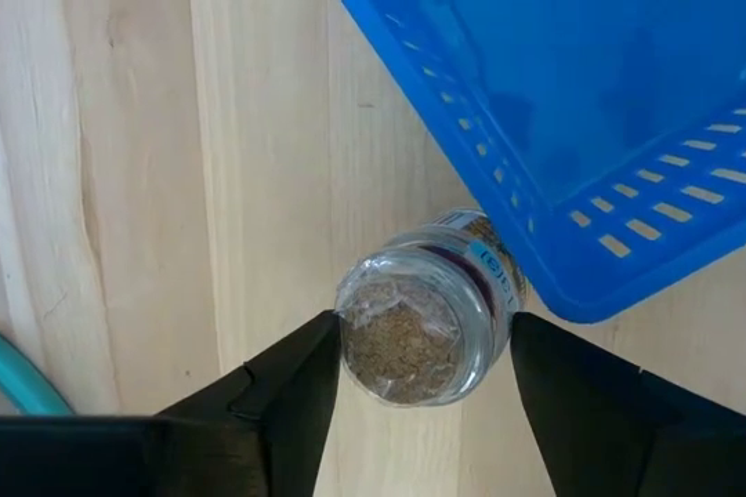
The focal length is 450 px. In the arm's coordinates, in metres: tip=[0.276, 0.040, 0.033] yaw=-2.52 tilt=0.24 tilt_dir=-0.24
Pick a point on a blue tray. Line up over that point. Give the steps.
Blue tray: at (656, 124)
Going straight down, the gripper lands at: (425, 331)
Gap right in the image ≈ 0.065 m
Gap up in the image ≈ 0.052 m
Image right, in the arm's axes = (cos(yaw), sin(yaw)) = (cos(-2.52), sin(-2.52)) = (-0.813, -0.582)
Image up, in the arm's axes = (-sin(yaw), cos(yaw)) = (0.582, -0.813)
Move = gap right * image right + gap up * image up = 0.065 * (-0.813, -0.582) + 0.052 * (0.582, -0.813) = (-0.023, -0.080) m
New position = tip + move = (0.276, 0.040) + (-0.023, -0.080) = (0.253, -0.040) m
Distance to move = sqrt((-0.023)^2 + (-0.080)^2) = 0.083 m
Lined up before moving (within 0.02 m)? 0.083 >= 0.02, so no
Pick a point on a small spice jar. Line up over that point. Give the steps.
Small spice jar: at (420, 325)
Going straight down, the gripper lands at: (425, 331)
Gap right in the image ≈ 0.000 m
Gap up in the image ≈ 0.006 m
Image right, in the arm's axes = (cos(yaw), sin(yaw)) = (cos(-2.52), sin(-2.52)) = (-0.813, -0.582)
Image up, in the arm's axes = (-sin(yaw), cos(yaw)) = (0.582, -0.813)
Move = gap right * image right + gap up * image up = 0.000 * (-0.813, -0.582) + 0.006 * (0.582, -0.813) = (0.003, -0.005) m
New position = tip + move = (0.276, 0.040) + (0.003, -0.005) = (0.279, 0.035) m
Distance to move = sqrt(0.003^2 + (-0.005)^2) = 0.006 m
Lined up before moving (within 0.02 m)? 0.006 < 0.02, so yes
